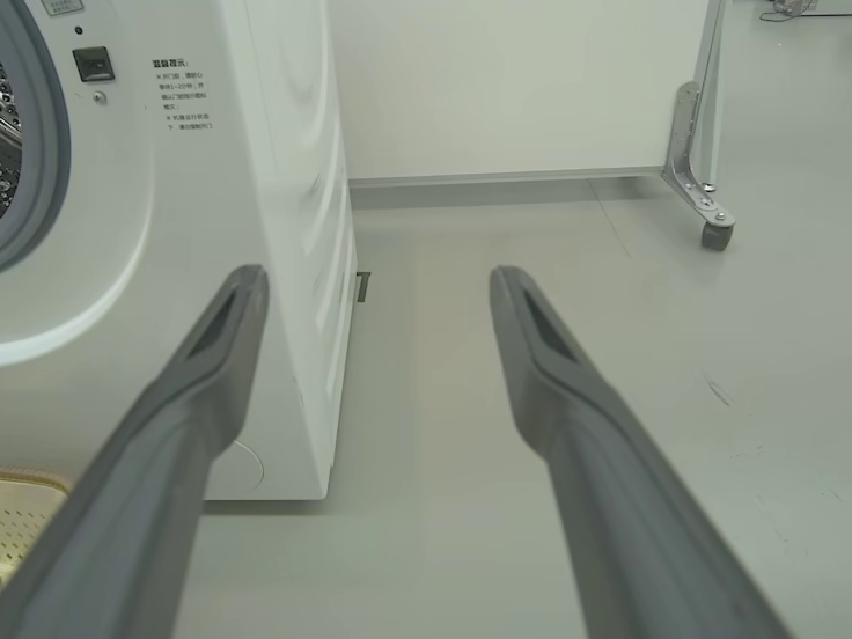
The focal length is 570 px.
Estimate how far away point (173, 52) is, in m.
0.335
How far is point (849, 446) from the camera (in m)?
0.592
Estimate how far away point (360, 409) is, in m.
0.709
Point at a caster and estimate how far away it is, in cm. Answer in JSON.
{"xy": [713, 233], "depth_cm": 90.7}
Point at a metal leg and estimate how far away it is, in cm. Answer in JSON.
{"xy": [677, 175], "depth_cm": 101.0}
